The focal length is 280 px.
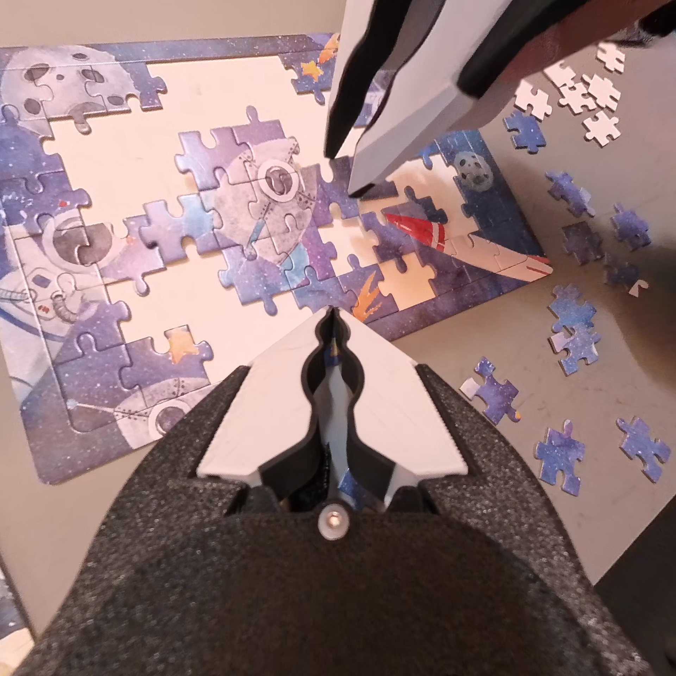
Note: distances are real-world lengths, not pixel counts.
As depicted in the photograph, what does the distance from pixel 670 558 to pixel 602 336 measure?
0.423 ft

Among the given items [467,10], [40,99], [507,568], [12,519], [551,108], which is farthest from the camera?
[551,108]

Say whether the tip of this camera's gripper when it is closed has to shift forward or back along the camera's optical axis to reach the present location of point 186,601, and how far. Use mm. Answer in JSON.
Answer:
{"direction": "back", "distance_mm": 110}

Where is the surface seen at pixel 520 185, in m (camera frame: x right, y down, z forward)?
(0.135, -0.113, 0.210)

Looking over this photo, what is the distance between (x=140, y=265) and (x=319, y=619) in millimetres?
156

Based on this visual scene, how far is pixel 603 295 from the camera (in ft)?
0.671

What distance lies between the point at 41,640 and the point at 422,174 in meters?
0.238

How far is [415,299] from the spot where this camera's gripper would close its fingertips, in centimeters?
5.1

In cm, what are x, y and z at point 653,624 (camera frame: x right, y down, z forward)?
(15.7, 14.2, 14.1)

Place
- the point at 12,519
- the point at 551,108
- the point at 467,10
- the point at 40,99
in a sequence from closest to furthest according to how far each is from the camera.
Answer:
the point at 467,10 → the point at 12,519 → the point at 40,99 → the point at 551,108

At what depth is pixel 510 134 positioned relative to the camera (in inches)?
8.68

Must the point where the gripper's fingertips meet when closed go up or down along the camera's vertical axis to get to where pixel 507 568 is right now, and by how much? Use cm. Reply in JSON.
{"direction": "down", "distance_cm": 5.2}

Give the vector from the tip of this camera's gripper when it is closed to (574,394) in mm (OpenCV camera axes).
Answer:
(151, 51, 28)

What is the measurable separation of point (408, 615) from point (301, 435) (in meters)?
0.039

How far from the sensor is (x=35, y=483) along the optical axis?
0.370ft

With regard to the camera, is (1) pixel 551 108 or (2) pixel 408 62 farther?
(1) pixel 551 108

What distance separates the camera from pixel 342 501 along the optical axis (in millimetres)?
136

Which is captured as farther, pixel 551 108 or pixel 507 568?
pixel 551 108

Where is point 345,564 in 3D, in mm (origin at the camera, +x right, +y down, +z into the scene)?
(1, 37, 46)

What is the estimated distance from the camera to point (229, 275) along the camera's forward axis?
5.82 inches

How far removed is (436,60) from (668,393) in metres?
0.260

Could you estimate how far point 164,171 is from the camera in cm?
15.2

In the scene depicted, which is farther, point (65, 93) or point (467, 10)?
point (65, 93)

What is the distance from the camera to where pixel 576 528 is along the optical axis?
0.161 metres

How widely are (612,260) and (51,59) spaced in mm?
376

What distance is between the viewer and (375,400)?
8.2 cm

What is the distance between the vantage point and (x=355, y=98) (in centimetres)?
12.8
